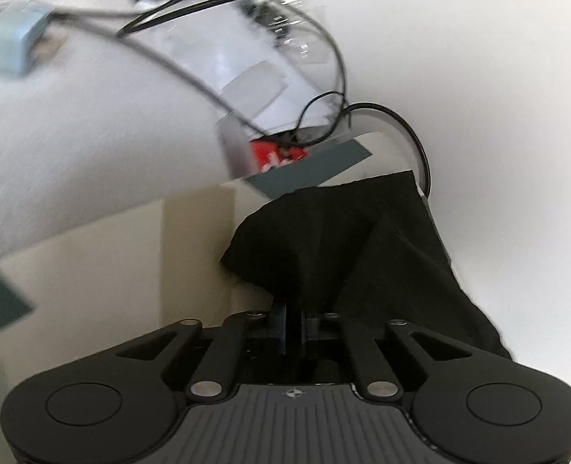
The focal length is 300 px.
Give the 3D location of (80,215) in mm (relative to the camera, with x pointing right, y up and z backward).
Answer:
(-99, 8, -120)

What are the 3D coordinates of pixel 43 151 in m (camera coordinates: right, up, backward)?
(-0.123, 0.040, -0.111)

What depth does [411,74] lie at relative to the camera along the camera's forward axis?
0.296 metres

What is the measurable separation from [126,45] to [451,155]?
34.3 centimetres

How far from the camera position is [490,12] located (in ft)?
0.672

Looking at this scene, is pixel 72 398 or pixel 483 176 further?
pixel 483 176

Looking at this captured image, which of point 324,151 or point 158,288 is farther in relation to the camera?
point 324,151

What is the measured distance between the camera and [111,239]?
0.129 metres

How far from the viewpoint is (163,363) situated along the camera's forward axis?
67mm

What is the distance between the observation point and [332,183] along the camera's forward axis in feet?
0.861

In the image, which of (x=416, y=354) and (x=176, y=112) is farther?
(x=176, y=112)

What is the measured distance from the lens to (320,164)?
0.267 metres

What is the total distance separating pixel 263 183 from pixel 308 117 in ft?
0.408

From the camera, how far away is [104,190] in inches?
5.21

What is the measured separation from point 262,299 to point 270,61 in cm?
24.5

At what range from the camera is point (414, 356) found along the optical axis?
7.0 cm

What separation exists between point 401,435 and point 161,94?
21.0 cm

